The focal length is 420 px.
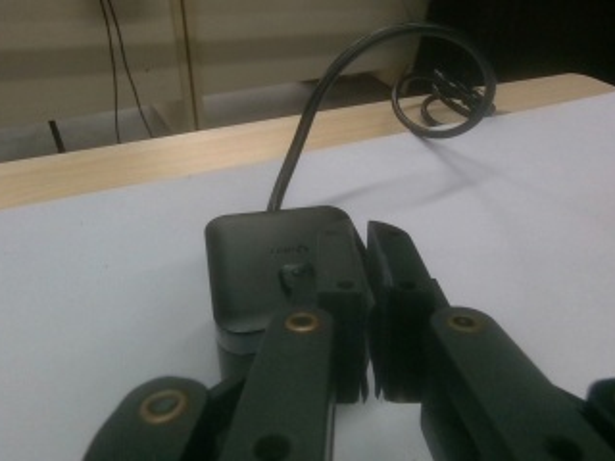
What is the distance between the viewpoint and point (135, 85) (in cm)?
128.7

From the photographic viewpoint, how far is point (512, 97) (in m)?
0.49

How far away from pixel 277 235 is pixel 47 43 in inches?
50.12

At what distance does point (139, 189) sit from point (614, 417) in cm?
27.6

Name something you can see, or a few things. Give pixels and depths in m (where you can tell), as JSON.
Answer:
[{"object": "coil", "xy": [444, 91], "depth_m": 0.411}, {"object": "rounded dark block", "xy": [262, 260], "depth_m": 0.153}, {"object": "cord", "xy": [308, 114]}]

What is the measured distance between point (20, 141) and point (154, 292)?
5.537ft

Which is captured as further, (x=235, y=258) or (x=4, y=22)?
(x=4, y=22)

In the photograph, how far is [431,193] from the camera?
0.969 feet

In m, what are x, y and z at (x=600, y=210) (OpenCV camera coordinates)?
(0.212, -0.015, 0.294)

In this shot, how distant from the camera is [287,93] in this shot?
1.84 metres

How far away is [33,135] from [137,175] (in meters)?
1.57

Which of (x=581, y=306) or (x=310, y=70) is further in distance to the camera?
(x=310, y=70)

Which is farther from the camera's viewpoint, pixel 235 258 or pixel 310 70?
pixel 310 70

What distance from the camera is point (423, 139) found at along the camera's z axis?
0.36 metres

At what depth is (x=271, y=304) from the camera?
0.14 meters

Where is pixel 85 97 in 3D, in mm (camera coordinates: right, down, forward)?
(-649, -391, 1232)

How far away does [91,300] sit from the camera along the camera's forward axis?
20.9 cm

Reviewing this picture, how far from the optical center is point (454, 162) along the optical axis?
0.33 metres
